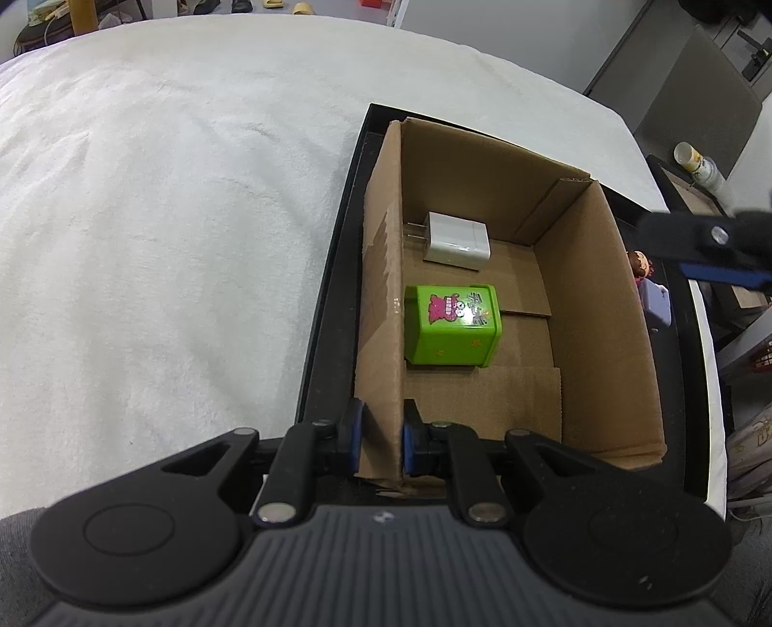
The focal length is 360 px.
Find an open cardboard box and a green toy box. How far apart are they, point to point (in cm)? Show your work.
Open cardboard box: at (599, 299), depth ≈ 18.2 cm
Green toy box: at (451, 326), depth ≈ 17.5 cm
Gap across the image ≈ 9.3 cm
Depth gap = 18.2 − 17.5 = 0.7 cm
Total distance = √(gap across the image² + depth gap²) = √(9.3² + 0.7²) = 9.3 cm
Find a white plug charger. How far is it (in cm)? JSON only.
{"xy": [456, 241], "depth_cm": 22.3}
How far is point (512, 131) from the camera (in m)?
0.355
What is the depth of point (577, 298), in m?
0.203
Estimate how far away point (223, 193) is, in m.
0.232
